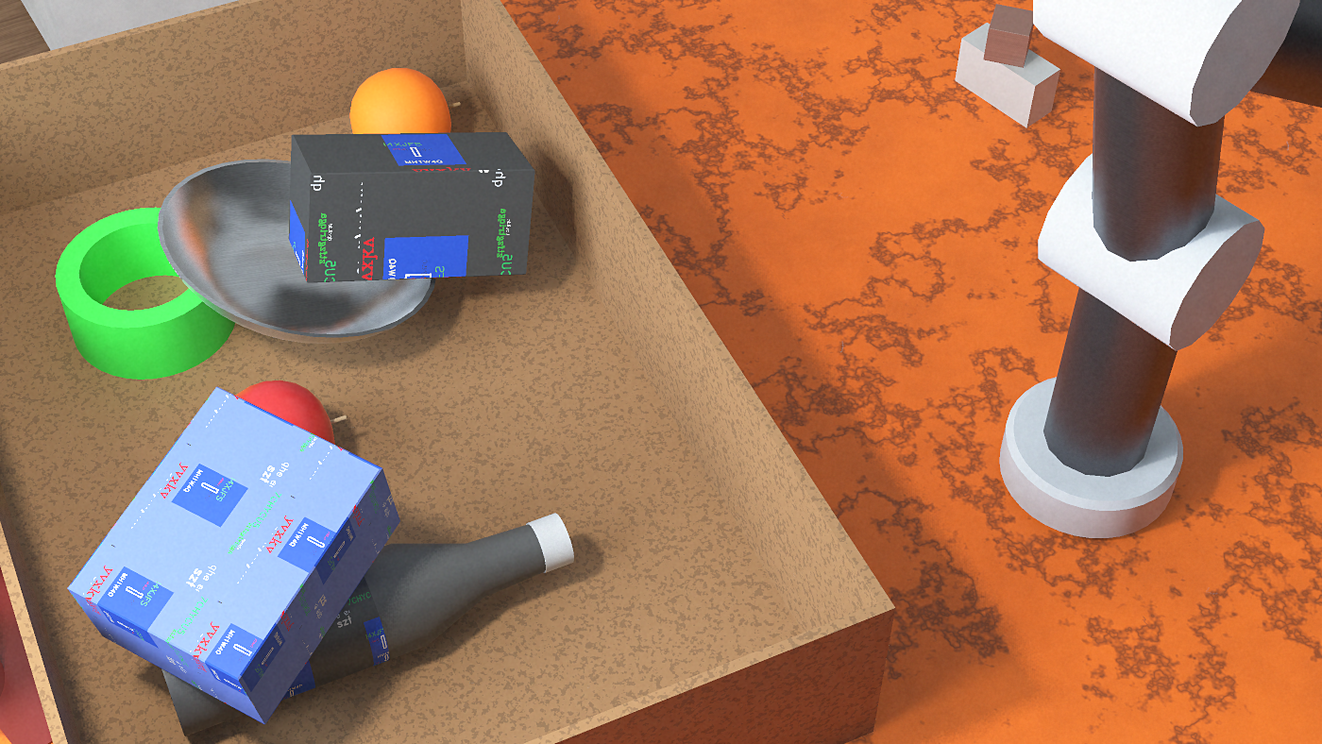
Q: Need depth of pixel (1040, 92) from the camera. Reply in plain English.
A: Approximately 4.5 ft.
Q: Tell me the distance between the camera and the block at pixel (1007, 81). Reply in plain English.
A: Around 4.5 ft.
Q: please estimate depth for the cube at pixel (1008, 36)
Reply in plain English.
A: Approximately 4.5 ft.
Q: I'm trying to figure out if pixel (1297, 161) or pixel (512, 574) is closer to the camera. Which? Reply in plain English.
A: Pixel (512, 574) sits closer.
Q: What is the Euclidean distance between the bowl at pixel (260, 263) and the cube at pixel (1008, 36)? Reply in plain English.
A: Best guess: 1.8 ft.
